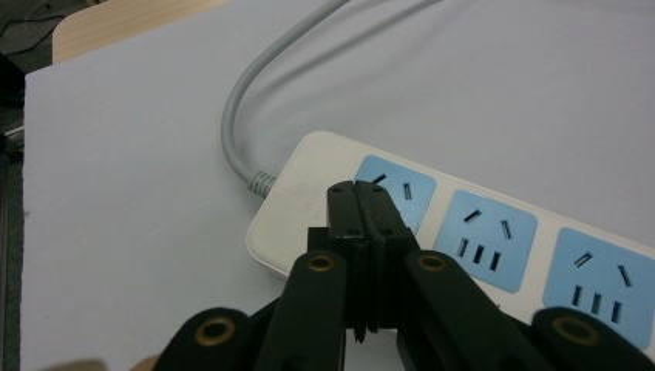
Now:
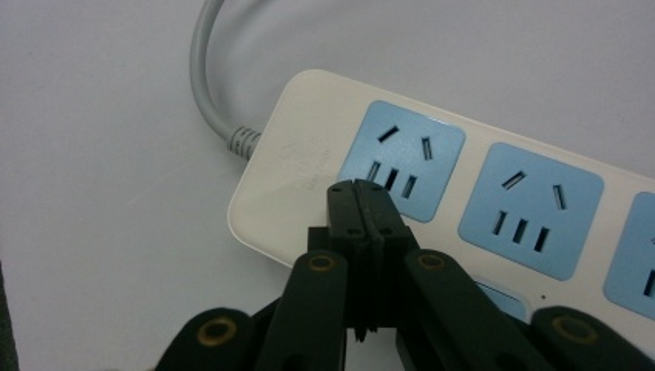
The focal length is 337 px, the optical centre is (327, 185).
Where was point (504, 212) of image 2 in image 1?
[466, 240]
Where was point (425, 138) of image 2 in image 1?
[406, 184]
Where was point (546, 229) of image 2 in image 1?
[497, 253]
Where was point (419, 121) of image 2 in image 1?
[401, 171]
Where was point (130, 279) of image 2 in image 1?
[145, 299]
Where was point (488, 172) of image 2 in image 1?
[454, 210]
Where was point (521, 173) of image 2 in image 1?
[477, 212]
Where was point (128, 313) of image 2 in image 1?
[139, 331]
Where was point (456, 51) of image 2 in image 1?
[430, 127]
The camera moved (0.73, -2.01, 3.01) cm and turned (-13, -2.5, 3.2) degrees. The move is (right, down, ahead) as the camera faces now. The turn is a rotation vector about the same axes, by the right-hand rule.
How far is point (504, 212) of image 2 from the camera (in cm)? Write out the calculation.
Same point in image 1: (466, 240)
Lens distortion: small
With the camera's turn undone = (466, 240) rotated by (13, 2.5, -3.2) degrees = (483, 155)
Disparity in y = 155 - 212 = -57 px
Pixels from centre = 155 - 185 = -30 px
Depth = (focal length * move down - pixels from centre * move ahead) / disparity = (337 * (-2.01) - (-30) * 3.01) / (-57) = (-677.37 - (-90.3)) / (-57) = -587.07 / (-57) = 10.3 cm
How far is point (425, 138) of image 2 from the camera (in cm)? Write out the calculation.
Same point in image 1: (406, 184)
Lens distortion: small
With the camera's turn undone = (406, 184) rotated by (13, 2.5, -3.2) degrees = (422, 101)
Disparity in y = 101 - 138 = -37 px
Pixels from centre = 101 - 185 = -84 px
Depth = (focal length * move down - pixels from centre * move ahead) / disparity = (337 * (-2.01) - (-84) * 3.01) / (-37) = (-677.37 - (-252.84)) / (-37) = -424.53 / (-37) = 11.5 cm
